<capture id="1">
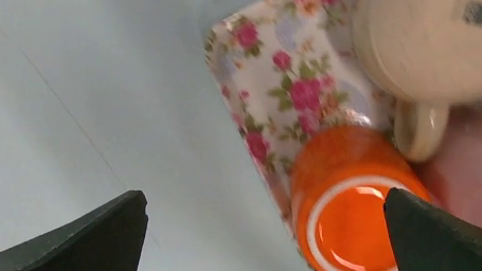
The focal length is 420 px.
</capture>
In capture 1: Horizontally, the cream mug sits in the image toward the right.
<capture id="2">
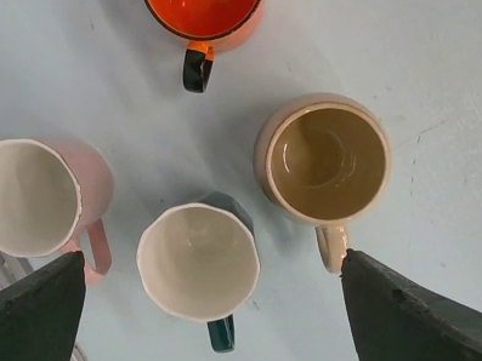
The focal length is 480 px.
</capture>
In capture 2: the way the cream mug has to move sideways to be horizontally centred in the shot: left.
